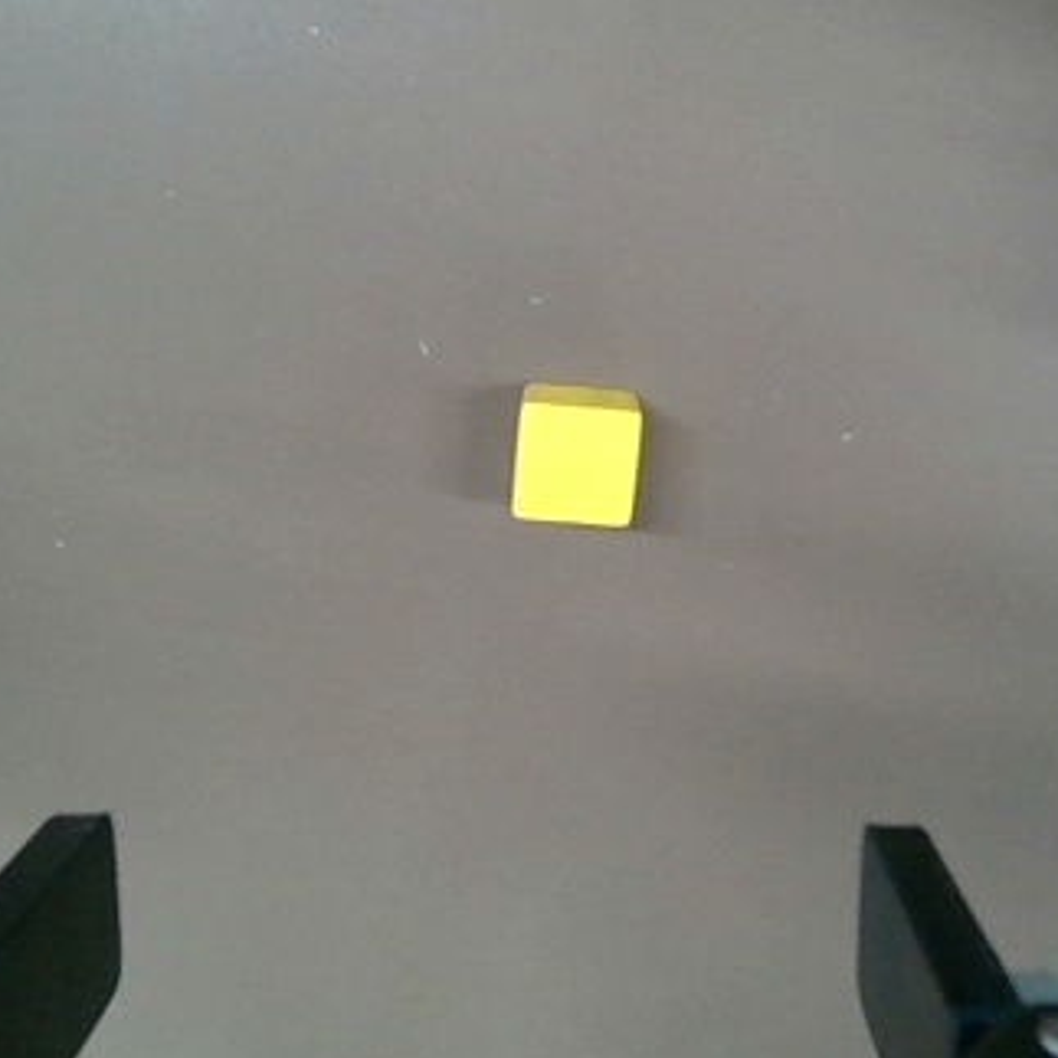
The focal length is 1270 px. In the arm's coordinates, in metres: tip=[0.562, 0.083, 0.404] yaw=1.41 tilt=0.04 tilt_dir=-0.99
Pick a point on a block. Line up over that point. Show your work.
Block: pixel (578, 460)
Where the gripper would land: (574, 417)
Error right in the image ≈ 0.001 m
Error up in the image ≈ -0.018 m
Image right, in the arm's axes = (cos(yaw), sin(yaw)) = (cos(1.41), sin(1.41)) = (0.160, 0.987)
Image up, in the arm's axes = (-sin(yaw), cos(yaw)) = (-0.987, 0.160)
Move = error right × image right + error up × image up = 0.001 × (0.160, 0.987) + (-0.018) × (-0.987, 0.160) = (0.018, -0.002) m
Target = tip + move = (0.562, 0.083) + (0.018, -0.002) = (0.580, 0.081) m
Length of the move = √(0.018² + (-0.002)²) = 0.018 m
Lined up to begin with (within 0.02 m)? 0.018 < 0.02, so yes
